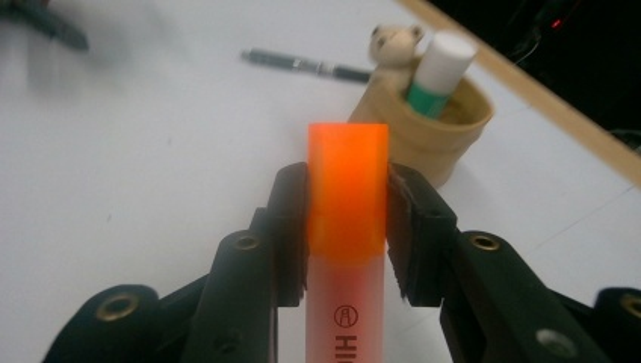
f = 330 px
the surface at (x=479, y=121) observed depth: 18 cm.
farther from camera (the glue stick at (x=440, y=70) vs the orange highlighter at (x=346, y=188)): The glue stick.
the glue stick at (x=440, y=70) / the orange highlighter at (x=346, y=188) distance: 13 cm.
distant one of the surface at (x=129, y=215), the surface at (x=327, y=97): The surface at (x=327, y=97).
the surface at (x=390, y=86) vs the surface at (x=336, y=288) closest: The surface at (x=336, y=288).
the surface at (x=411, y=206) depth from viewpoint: 8 cm.
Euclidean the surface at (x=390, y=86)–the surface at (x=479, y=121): 5 cm.
